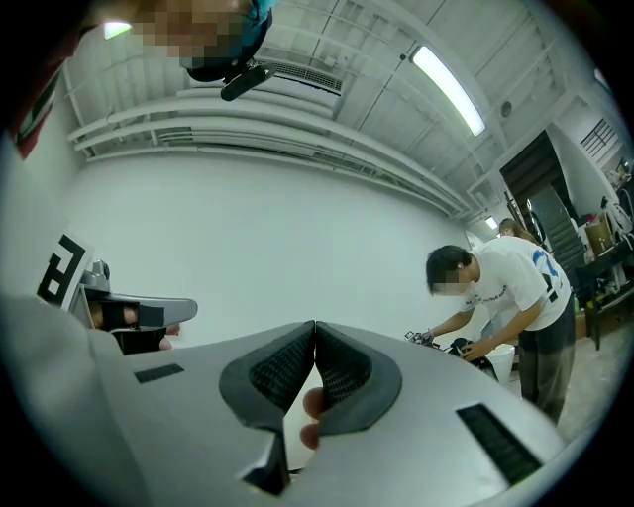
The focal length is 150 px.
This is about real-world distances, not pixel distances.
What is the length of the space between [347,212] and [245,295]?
3.554 ft

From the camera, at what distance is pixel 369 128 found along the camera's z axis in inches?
52.44

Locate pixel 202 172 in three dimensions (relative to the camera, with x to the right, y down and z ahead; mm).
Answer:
(-995, -661, 1017)

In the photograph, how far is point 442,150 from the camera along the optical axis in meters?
1.42

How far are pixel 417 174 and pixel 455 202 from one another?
109.9 centimetres

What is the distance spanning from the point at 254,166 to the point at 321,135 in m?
0.69

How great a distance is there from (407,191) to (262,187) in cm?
175.1

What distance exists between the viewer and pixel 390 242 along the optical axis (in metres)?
1.40

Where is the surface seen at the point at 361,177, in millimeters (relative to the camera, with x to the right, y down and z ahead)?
(474, -796, 1535)

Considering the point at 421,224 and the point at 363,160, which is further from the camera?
the point at 421,224

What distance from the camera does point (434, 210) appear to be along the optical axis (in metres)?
2.25

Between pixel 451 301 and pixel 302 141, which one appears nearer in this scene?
pixel 302 141

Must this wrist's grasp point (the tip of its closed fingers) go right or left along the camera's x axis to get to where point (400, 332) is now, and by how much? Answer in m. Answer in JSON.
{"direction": "right", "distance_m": 0.652}

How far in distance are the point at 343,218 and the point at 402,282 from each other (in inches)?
31.08

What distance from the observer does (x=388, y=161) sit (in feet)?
4.70

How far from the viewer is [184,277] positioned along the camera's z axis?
0.69 meters

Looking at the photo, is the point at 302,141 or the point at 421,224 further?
the point at 421,224

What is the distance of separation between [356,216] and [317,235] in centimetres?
48.9

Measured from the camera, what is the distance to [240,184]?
1.09m

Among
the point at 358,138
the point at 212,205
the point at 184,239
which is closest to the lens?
the point at 184,239

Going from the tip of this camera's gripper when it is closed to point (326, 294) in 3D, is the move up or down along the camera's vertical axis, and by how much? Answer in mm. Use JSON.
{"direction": "down", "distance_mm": 240}

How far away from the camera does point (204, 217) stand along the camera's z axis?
0.88 meters

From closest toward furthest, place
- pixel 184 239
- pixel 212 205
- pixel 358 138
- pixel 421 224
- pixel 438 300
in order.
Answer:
pixel 184 239 → pixel 212 205 → pixel 358 138 → pixel 438 300 → pixel 421 224

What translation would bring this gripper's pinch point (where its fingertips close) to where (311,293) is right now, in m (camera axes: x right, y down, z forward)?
(-0.035, 0.225, 0.813)

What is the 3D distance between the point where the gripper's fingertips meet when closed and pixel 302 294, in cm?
82.6

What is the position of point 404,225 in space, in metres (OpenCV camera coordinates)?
(1.029, -0.289, 1.632)

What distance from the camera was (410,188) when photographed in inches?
70.29
